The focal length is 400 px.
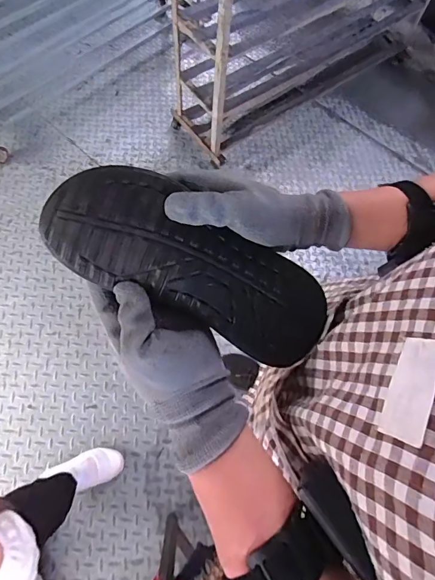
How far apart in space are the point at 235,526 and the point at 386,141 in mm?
1847

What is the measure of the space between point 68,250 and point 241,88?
1687 mm

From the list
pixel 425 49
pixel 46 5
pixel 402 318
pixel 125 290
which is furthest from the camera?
pixel 425 49

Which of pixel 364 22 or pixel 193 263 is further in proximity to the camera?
pixel 364 22

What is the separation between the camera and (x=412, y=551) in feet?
0.74

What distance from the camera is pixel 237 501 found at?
0.32 m

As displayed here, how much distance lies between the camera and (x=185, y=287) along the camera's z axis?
0.35m

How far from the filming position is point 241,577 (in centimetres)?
32.1

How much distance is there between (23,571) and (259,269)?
51.9 cm

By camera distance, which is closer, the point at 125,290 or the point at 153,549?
the point at 125,290

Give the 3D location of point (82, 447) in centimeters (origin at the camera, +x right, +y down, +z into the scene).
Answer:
(-39.9, 43.8, 131.5)

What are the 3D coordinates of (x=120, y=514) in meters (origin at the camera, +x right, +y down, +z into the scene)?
(-0.271, 0.594, 1.279)

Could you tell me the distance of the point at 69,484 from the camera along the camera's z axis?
1200mm

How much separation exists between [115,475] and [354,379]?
1.14 meters

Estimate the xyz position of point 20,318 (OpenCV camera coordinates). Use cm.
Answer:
(-66.7, 7.4, 141.0)

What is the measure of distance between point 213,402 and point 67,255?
0.566 ft

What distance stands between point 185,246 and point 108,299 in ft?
0.30

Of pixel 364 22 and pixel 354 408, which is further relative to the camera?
pixel 364 22

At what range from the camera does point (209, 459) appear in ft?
1.08

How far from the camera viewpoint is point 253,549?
31.7 centimetres

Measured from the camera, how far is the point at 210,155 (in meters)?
1.55

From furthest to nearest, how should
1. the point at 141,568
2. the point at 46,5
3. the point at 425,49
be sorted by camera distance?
the point at 425,49
the point at 46,5
the point at 141,568

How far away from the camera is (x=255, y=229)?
0.34 meters
